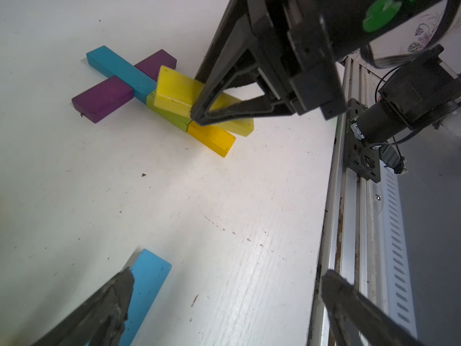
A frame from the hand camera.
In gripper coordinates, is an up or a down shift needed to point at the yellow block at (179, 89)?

In the end effector's frame, the vertical direction toward the yellow block at (179, 89) is up.

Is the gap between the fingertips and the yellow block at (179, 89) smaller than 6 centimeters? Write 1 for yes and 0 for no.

0

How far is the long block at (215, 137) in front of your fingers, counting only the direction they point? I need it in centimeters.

Approx. 17.7 centimeters.

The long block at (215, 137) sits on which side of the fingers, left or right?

Confirmed: left.

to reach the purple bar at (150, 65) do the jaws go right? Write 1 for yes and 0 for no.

0

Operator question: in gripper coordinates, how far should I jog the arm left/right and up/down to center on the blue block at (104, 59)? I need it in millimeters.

In the tool frame, pointing the fingers straight at the blue block at (104, 59) calls for a shift of 156 millimeters left and 94 millimeters up.

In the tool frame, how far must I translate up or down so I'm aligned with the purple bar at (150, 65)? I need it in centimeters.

For the arm to point straight at the purple bar at (150, 65), its up/down shift in the gripper's frame is 8.8 centimeters up.

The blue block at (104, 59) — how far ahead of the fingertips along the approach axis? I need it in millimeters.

Estimated 217 millimeters.

